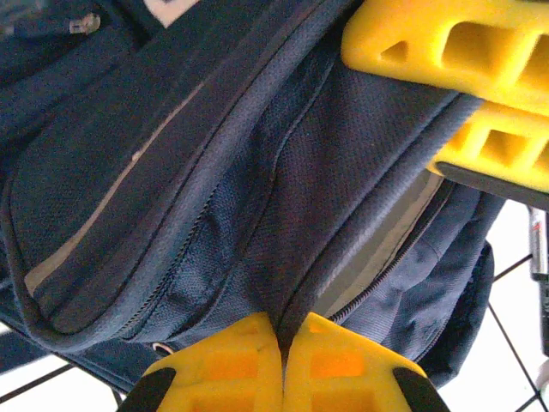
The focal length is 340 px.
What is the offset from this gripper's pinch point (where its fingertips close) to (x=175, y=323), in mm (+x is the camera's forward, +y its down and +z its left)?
(10, 1, 31)

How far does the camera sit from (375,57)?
71 mm

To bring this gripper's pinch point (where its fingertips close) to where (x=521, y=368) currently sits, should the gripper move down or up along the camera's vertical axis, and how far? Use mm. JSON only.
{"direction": "down", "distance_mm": 107}

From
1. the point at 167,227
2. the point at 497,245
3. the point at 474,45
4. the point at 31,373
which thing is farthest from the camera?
the point at 497,245

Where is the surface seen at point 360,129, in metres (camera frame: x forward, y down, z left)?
(0.075, -0.017, -0.019)

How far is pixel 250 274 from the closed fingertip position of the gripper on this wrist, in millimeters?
18

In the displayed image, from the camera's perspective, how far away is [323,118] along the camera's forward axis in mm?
84

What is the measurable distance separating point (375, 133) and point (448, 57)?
0.063 ft

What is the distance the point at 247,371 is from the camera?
2.82 inches

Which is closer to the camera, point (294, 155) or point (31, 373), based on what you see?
point (294, 155)

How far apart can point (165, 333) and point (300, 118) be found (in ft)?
0.247

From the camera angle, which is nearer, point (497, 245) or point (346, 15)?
point (346, 15)

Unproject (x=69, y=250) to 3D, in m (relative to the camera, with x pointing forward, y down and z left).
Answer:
(0.101, 0.013, 0.061)

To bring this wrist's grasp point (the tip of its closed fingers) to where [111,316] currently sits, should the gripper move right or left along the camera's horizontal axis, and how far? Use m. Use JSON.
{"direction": "left", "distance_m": 0.042}

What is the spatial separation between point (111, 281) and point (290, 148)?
57 millimetres

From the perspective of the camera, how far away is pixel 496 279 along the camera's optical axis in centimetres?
30.9

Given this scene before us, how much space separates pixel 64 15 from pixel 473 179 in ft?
0.739

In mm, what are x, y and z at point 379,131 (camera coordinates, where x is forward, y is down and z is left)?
(72, -16, -23)

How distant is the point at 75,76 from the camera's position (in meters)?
0.178

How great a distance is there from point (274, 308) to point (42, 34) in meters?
0.200

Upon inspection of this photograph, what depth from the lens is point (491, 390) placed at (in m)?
0.283

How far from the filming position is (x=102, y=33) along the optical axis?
0.193m

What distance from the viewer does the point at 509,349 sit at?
0.296 meters

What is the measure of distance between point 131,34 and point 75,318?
175 mm

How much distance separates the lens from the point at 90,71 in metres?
0.181

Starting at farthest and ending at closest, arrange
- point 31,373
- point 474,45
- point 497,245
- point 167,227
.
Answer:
point 497,245
point 31,373
point 167,227
point 474,45

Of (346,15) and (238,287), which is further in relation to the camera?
(238,287)
